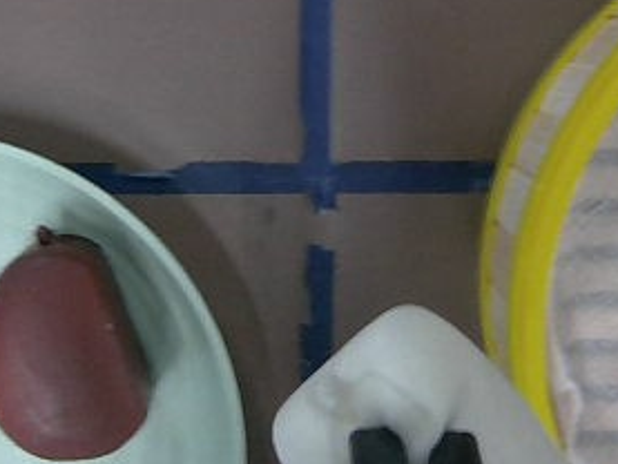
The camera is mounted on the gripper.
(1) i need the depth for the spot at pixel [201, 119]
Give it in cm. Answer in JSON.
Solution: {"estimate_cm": 32.3}
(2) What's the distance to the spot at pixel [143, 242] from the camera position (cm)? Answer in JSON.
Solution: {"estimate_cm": 30.1}
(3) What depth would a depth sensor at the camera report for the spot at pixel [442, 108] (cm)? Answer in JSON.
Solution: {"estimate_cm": 32.2}
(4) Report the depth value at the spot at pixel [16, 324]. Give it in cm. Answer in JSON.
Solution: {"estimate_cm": 29.0}
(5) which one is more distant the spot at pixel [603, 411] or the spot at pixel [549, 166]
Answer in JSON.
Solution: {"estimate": "spot at pixel [603, 411]"}
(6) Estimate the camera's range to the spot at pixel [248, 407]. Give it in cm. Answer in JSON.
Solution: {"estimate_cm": 33.9}
